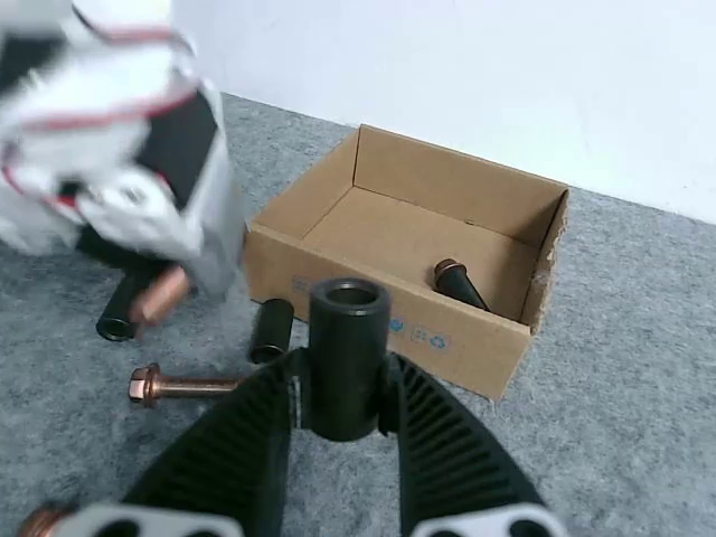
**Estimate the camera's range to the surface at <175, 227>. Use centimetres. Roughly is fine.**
13

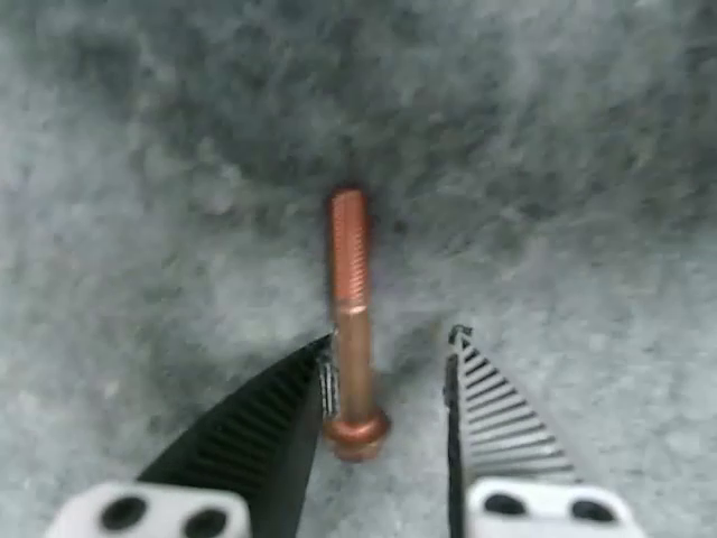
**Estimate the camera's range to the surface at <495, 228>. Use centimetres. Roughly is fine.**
13

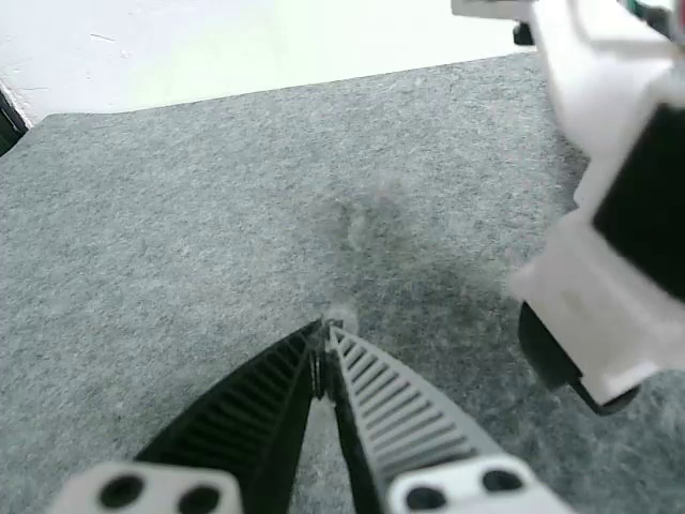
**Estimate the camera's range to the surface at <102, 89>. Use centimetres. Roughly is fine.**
48

